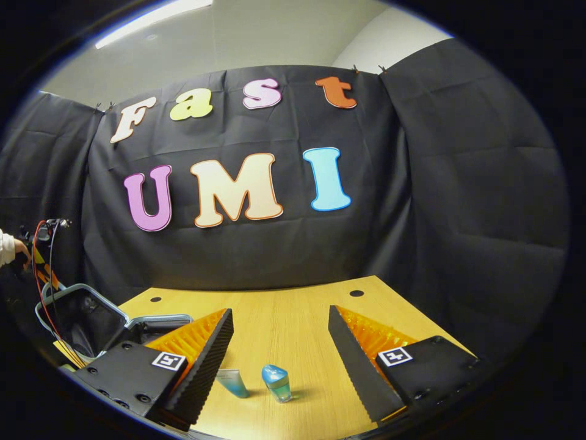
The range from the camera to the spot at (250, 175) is 78 centimetres.
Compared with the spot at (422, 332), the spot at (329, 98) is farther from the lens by 52 centimetres.
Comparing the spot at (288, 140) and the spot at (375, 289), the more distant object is the spot at (288, 140).
